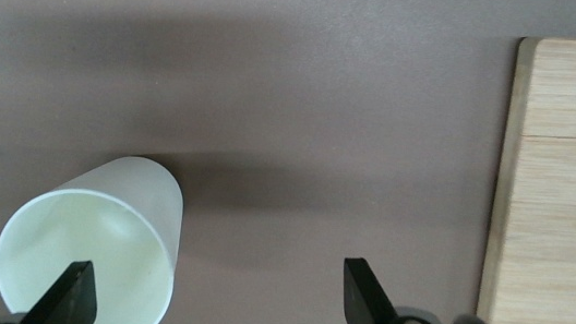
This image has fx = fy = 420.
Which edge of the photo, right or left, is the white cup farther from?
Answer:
right
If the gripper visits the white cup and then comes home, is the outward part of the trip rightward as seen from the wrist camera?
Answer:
no
